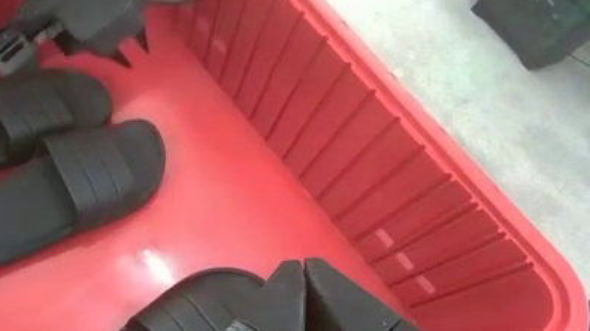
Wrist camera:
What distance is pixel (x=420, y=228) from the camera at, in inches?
That's 18.5 inches.
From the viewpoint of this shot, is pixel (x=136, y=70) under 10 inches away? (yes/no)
no
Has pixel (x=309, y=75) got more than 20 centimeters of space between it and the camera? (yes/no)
yes
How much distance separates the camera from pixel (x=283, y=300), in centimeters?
That's 8.0 centimeters.
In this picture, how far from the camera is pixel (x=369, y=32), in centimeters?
Depth: 217.0 centimeters.
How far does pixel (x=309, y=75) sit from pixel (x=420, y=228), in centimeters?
18.1 centimeters
